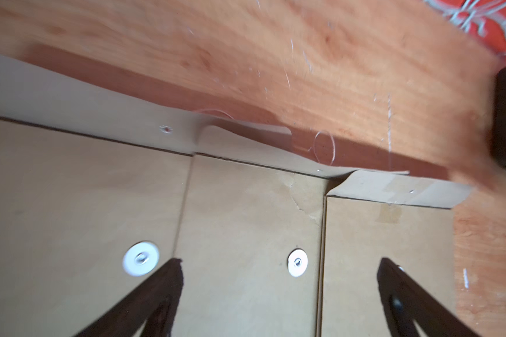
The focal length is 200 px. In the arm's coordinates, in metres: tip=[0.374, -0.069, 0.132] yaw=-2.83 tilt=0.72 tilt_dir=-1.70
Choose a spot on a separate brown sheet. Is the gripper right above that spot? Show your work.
Separate brown sheet: pixel (254, 209)
Where the gripper would land: (240, 230)
Offset right in the image ~ 0.013 m
Offset up in the image ~ 0.019 m
Image right, in the arm's axes = (cos(yaw), sin(yaw)) = (cos(-2.83), sin(-2.83)) = (-0.952, -0.307)
Image up, in the arm's axes = (-sin(yaw), cos(yaw)) = (0.307, -0.952)
Move = offset right * image right + offset up * image up = 0.013 * (-0.952, -0.307) + 0.019 * (0.307, -0.952) = (-0.007, -0.022) m
New position = tip + move = (0.374, -0.069) + (-0.007, -0.022) = (0.367, -0.091) m
Length of the move = sqrt((-0.007)**2 + (-0.022)**2) = 0.023 m
Lined up (within 0.02 m)? 0.023 >= 0.02, so no
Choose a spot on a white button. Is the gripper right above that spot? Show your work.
White button: pixel (297, 257)
Where the gripper would land: (240, 230)
Offset right in the image ~ 0.061 m
Offset up in the image ~ -0.031 m
Image right, in the arm's axes = (cos(yaw), sin(yaw)) = (cos(-2.83), sin(-2.83)) = (-0.952, -0.307)
Image up, in the arm's axes = (-sin(yaw), cos(yaw)) = (0.307, -0.952)
Move = offset right * image right + offset up * image up = 0.061 * (-0.952, -0.307) + (-0.031) * (0.307, -0.952) = (-0.068, 0.011) m
New position = tip + move = (0.374, -0.069) + (-0.068, 0.011) = (0.306, -0.058) m
Length of the move = sqrt((-0.068)**2 + 0.011**2) = 0.069 m
Lined up (within 0.02 m)? 0.069 >= 0.02, so no
